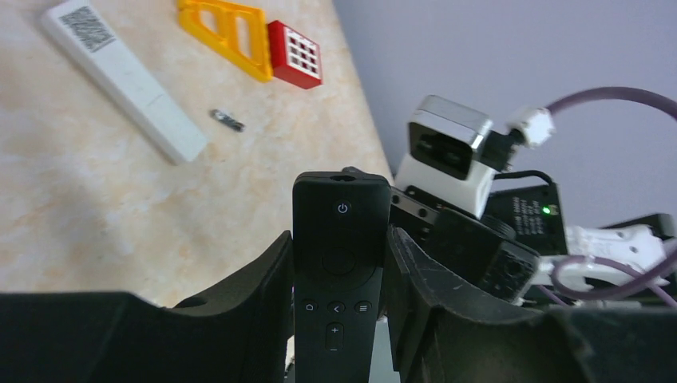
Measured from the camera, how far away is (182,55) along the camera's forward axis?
0.360m

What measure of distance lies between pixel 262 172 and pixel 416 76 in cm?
44.4

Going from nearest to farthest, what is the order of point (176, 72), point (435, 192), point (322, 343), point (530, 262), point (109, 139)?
point (322, 343), point (530, 262), point (435, 192), point (109, 139), point (176, 72)

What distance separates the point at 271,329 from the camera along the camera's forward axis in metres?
0.098

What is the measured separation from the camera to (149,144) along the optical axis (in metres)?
0.319

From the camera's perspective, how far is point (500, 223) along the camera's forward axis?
259mm

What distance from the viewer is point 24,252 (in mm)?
234

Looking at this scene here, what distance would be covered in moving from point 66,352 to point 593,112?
797 millimetres

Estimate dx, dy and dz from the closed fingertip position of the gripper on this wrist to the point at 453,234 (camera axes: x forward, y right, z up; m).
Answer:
(0.061, 0.066, -0.007)

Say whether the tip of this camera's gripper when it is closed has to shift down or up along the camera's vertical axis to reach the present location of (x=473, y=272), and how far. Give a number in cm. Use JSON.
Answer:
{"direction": "down", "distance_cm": 2.9}

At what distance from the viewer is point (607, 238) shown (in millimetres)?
372

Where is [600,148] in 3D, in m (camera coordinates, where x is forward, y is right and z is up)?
(0.661, 0.497, 0.085)

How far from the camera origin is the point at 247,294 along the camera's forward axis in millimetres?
80

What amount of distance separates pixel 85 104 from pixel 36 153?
0.181ft

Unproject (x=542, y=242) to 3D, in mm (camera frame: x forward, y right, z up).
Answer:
(252, 146, -38)

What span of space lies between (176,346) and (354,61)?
72.9 cm

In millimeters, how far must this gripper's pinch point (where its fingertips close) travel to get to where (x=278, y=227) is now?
318

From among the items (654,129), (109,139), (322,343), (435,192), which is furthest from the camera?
(654,129)

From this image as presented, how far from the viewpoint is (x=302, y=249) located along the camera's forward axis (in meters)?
0.139

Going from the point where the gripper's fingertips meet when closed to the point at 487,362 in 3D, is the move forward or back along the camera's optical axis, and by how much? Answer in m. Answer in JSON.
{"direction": "back", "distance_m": 0.095}

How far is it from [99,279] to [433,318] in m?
0.289

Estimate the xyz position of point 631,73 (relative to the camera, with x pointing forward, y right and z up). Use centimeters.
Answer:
(58.7, 49.4, 20.3)

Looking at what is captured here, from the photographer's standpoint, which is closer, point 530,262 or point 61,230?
point 530,262

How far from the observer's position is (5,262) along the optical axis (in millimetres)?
225

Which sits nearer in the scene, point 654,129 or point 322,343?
point 322,343

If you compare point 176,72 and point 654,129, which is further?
point 654,129

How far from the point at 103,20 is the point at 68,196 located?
0.144 meters
